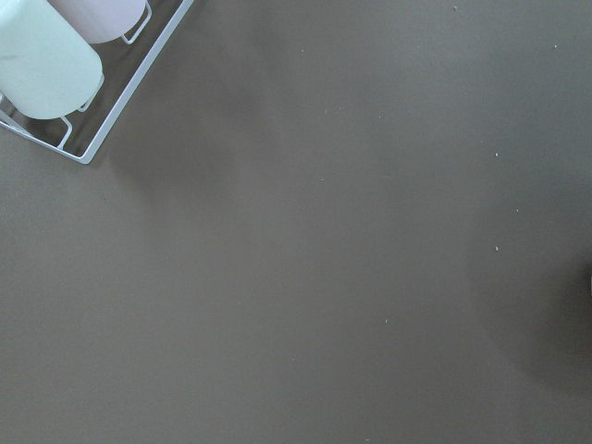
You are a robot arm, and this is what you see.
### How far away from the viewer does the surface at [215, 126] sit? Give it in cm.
42.6 centimetres

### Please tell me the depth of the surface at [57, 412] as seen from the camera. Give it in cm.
35.5 centimetres

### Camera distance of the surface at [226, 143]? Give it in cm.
42.3 centimetres

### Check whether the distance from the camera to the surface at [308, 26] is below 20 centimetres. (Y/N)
N

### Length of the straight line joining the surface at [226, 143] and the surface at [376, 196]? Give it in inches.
6.1 inches

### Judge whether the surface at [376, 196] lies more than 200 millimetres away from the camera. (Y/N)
Y

